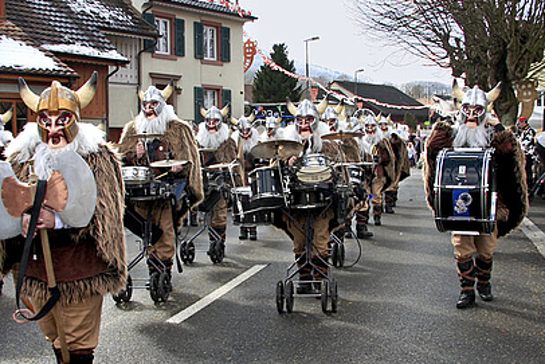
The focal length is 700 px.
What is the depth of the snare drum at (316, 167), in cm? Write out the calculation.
Endpoints: (295, 172), (333, 172)
Actual size ≈ 34.3 cm
Size in pixels = 333 - 295 = 38 px
Depth = focal length · actual size / size in pixels = 700 · 34.3 / 38 = 631.8 cm
